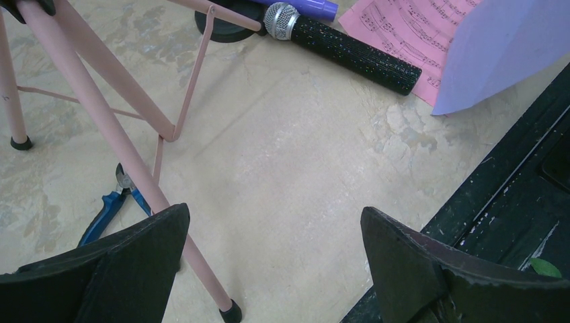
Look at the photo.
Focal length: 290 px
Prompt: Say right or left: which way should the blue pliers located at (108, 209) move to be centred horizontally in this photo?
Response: right

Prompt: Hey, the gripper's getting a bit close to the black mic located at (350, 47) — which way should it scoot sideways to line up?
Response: right

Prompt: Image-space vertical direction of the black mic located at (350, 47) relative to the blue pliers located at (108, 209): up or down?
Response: up

